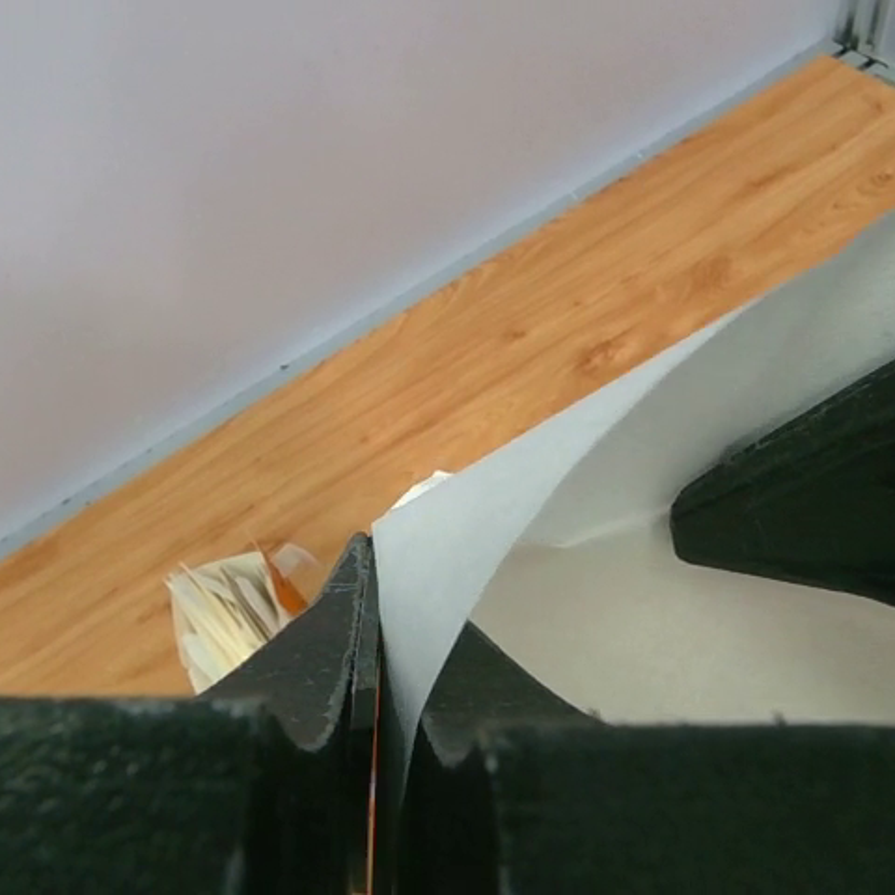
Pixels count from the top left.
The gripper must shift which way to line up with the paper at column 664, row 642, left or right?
right
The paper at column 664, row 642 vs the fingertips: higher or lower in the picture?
lower
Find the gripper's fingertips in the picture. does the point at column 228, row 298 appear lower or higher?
higher
